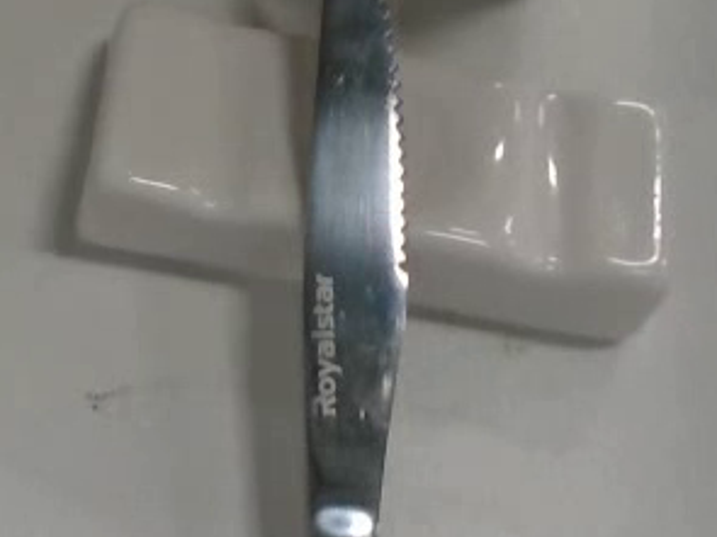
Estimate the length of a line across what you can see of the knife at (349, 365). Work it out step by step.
Actual size ≈ 1.5 cm
Endpoints: (306, 365), (394, 365)
Size in pixels = 394 − 306 = 88 px
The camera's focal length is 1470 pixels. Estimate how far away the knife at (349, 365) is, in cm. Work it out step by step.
Depth = focal length × actual size / size in pixels = 1470 × 1.5 / 88 = 25.1 cm
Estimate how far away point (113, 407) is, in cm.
25.5
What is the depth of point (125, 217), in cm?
25.3
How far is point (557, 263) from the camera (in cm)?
25.4
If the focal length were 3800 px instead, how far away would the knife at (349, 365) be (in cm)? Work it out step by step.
Depth = focal length × actual size / size in pixels = 3800 × 1.5 / 88 = 64.8 cm
